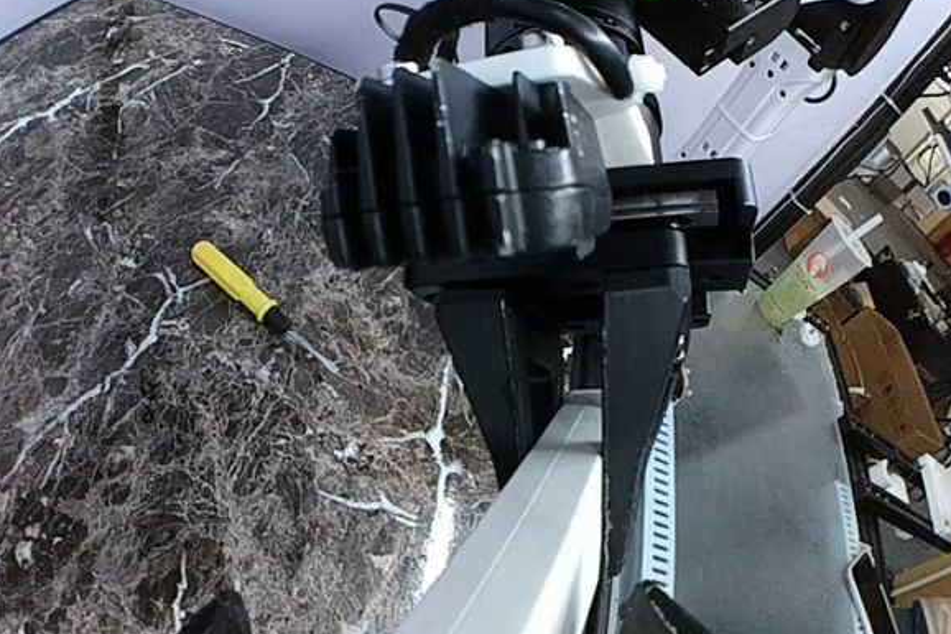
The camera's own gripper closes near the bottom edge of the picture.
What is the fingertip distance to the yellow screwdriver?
It's 34.8 cm.
